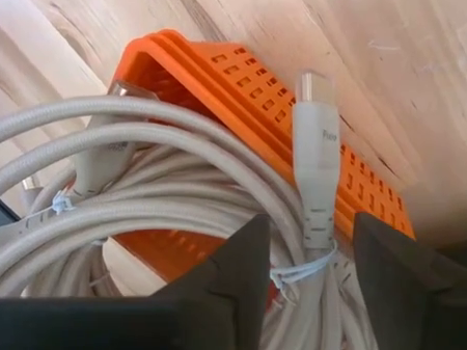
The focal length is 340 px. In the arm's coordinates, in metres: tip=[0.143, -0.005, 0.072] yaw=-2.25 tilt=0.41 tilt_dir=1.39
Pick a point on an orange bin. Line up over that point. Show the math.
Orange bin: at (207, 77)
Spot straight below the gripper: (314, 226)
Offset right in the picture ≈ -0.044 m
Offset up in the picture ≈ 0.040 m
Picture right, in the arm's axes = (cos(yaw), sin(yaw)) = (cos(-2.25), sin(-2.25)) = (-0.628, -0.778)
Picture up, in the arm's axes = (-sin(yaw), cos(yaw)) = (0.778, -0.628)
Move = offset right · picture right + offset up · picture up = -0.044 · (-0.628, -0.778) + 0.040 · (0.778, -0.628) = (0.059, 0.009) m
Goal = tip + move = (0.143, -0.005) + (0.059, 0.009) = (0.202, 0.004) m
Length of the move = √(0.059² + 0.009²) = 0.060 m
Already lined up (within 0.02 m)? 0.060 ≥ 0.02, so no
